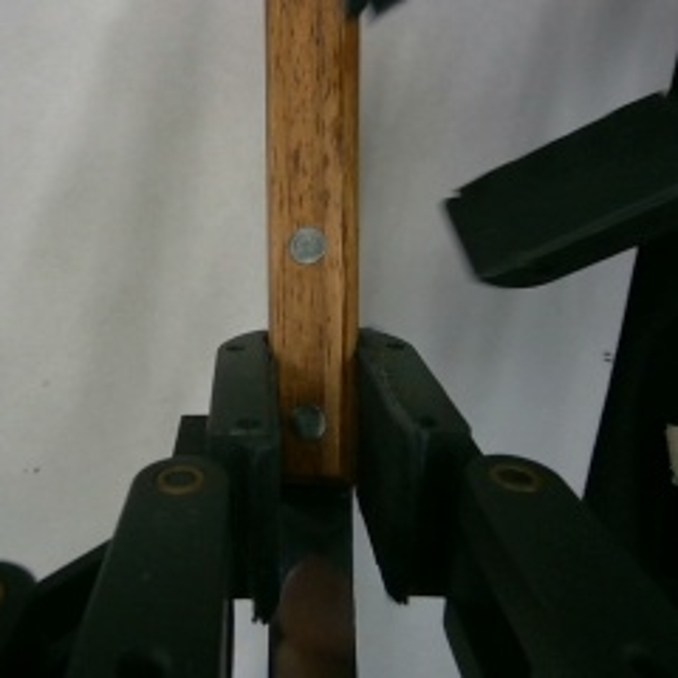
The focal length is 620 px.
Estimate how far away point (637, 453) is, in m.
0.197
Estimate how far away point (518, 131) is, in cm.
17.3
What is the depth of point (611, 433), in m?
0.186
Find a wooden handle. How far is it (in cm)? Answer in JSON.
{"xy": [312, 29], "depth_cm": 8.8}
